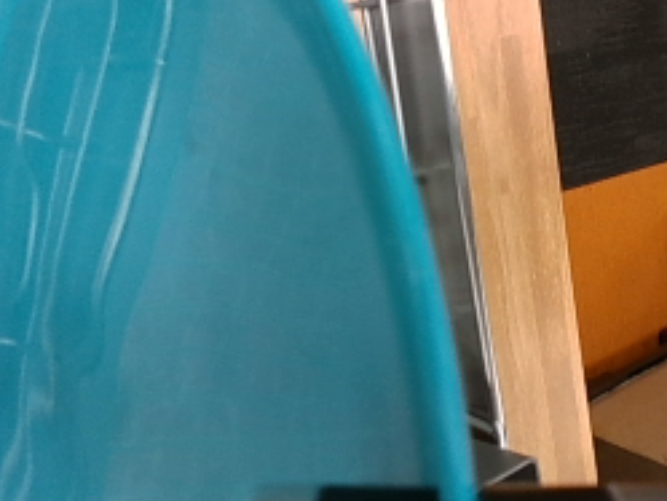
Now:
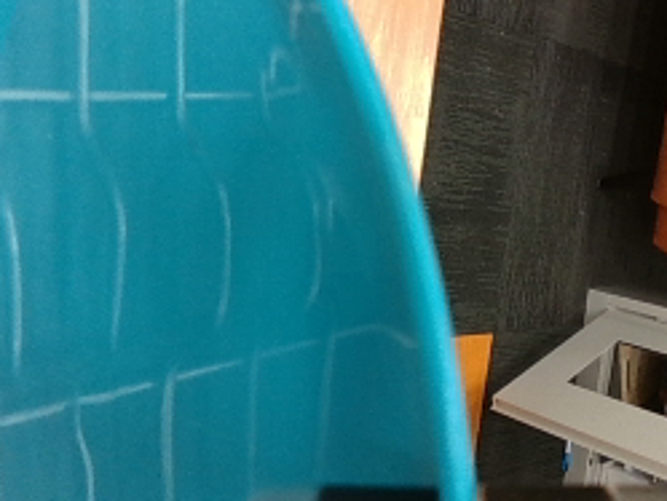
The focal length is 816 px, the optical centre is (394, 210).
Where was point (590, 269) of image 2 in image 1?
out of view
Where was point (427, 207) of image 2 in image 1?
[585, 56]
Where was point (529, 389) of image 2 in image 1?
out of view
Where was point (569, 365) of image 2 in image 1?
out of view
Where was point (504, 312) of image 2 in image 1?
out of view
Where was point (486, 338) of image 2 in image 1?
out of view
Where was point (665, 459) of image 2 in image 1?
out of view
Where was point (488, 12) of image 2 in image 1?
out of view
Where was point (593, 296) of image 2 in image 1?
out of view
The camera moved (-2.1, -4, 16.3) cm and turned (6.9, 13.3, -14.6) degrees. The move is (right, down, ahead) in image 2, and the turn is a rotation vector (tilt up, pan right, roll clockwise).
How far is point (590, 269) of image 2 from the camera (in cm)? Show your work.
Match in image 1: out of view, so can't triangulate
Depth by eye ≈ 183.7 cm
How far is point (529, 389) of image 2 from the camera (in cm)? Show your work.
Match in image 1: out of view, so can't triangulate
Depth by eye ≈ 160.2 cm
